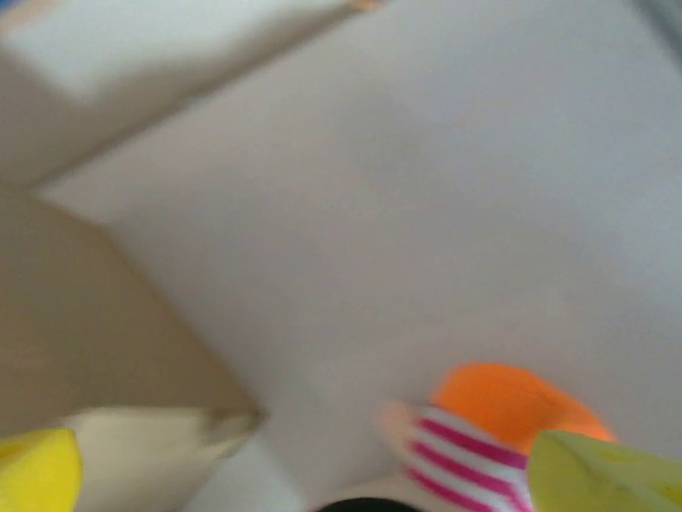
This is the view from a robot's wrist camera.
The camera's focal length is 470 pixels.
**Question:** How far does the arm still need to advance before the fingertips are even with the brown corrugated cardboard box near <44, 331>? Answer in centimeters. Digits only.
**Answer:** 9.7

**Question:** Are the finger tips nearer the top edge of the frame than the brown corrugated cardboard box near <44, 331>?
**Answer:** no

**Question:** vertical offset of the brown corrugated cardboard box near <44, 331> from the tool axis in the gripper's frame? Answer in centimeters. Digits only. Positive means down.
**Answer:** 3.3

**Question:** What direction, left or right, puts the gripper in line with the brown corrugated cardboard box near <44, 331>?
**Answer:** left

